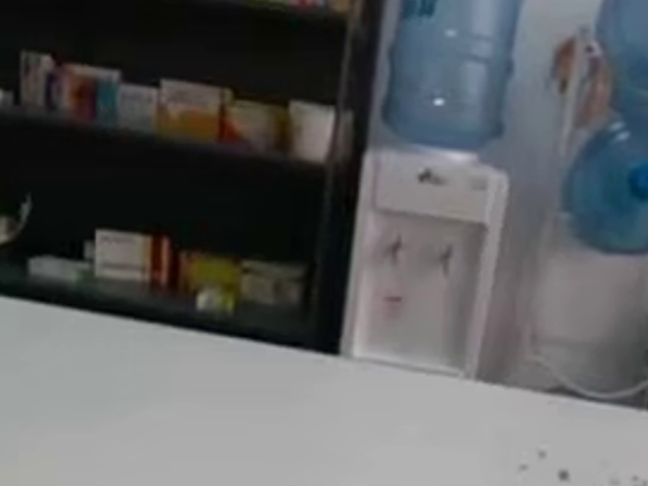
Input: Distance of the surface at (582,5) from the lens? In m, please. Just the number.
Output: 1.790
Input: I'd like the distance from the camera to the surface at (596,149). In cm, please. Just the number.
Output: 156.3
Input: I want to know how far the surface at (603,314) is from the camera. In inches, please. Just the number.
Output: 75.0
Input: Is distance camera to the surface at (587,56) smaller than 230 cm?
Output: Yes
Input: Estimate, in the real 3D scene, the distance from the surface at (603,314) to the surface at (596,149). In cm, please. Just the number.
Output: 52.2
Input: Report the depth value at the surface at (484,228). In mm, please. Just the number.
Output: 1579
